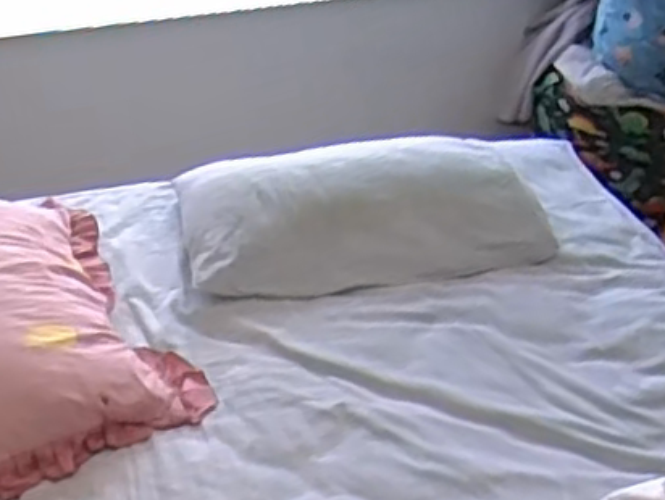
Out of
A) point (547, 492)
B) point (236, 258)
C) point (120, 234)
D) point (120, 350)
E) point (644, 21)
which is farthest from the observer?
point (644, 21)

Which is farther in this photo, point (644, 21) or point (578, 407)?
point (644, 21)

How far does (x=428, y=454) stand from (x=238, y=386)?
31.4 cm

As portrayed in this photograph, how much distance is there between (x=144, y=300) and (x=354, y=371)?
16.12 inches

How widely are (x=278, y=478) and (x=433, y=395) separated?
0.981 feet

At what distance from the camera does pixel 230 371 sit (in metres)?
1.535

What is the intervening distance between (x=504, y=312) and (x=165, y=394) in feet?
1.955

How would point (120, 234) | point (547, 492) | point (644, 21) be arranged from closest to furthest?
point (547, 492), point (120, 234), point (644, 21)

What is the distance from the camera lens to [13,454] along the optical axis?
4.338 feet

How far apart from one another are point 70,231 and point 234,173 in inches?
13.39

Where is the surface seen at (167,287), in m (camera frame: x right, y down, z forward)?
(-0.293, 0.067, 1.720)

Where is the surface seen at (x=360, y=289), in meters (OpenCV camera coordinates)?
(0.049, 0.068, 1.704)

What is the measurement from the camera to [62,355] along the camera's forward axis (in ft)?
4.592

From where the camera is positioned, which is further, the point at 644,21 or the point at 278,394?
the point at 644,21

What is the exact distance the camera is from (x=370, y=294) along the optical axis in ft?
5.556

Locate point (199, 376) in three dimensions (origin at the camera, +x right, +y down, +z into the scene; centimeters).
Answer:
(-20.7, 19.7, 151.6)

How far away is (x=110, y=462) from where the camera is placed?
1364mm

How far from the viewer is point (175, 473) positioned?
4.399ft

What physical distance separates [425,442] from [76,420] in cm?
49.3

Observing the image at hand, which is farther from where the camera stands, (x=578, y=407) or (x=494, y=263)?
(x=494, y=263)

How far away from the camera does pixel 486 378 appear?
5.020 ft

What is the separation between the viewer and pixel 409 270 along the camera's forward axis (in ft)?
5.645

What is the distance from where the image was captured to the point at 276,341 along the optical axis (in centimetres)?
159.7
